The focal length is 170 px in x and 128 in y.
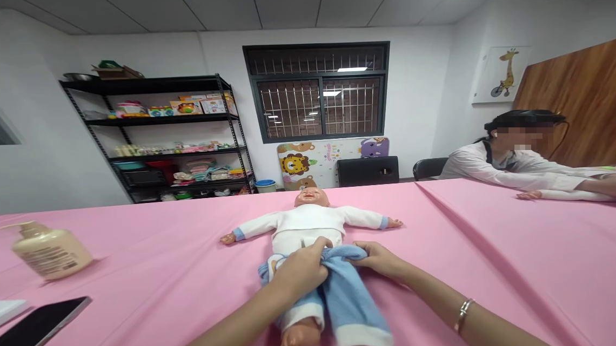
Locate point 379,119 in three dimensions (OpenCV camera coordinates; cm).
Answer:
(99.6, -98.0, 242.0)

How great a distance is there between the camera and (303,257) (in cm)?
26.6

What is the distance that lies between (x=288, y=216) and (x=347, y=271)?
251mm

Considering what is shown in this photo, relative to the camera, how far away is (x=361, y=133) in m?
2.591

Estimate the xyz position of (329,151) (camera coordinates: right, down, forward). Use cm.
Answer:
(29.6, -38.4, 238.4)

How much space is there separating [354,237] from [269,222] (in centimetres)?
23.7

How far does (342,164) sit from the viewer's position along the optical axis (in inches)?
95.42

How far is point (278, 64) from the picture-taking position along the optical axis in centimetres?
216.6

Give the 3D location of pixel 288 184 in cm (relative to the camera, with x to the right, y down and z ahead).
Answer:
(-26.8, 22.4, 241.5)

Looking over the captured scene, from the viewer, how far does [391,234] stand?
17.73 inches

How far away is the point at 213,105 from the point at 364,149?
1.952m

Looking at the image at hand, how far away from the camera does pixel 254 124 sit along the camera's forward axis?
219.8 cm

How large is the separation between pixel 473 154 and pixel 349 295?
1144 millimetres

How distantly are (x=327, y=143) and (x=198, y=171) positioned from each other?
1806 millimetres

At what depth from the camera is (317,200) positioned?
0.520 m

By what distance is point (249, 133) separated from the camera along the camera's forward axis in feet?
7.240

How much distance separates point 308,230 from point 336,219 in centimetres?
9.6

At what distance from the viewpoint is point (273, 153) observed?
2286 millimetres
